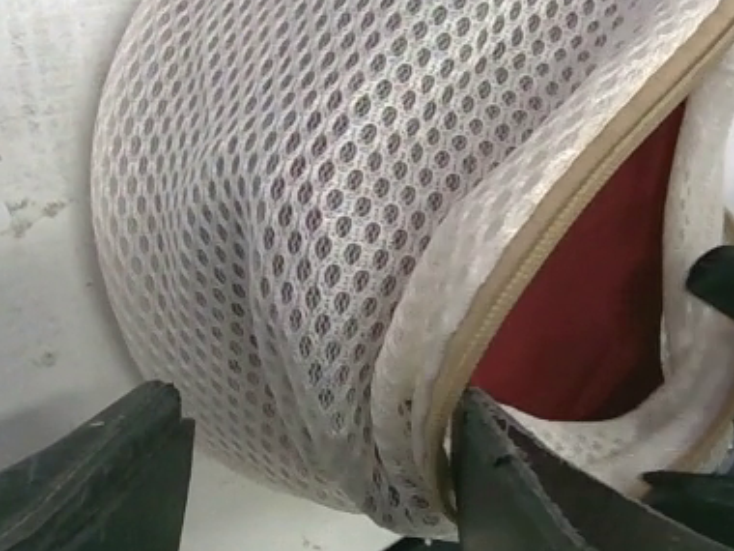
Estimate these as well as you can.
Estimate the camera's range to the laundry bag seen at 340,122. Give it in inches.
The depth is 5.7 inches.

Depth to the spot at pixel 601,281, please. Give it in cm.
It's roughly 21.0 centimeters from the lens.

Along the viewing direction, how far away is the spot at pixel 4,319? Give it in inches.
Close to 7.3 inches.

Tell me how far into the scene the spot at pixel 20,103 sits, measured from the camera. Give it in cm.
18.7 centimeters.

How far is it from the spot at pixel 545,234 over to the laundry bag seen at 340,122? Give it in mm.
It's about 40 millimeters.

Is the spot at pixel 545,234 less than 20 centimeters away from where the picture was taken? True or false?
True

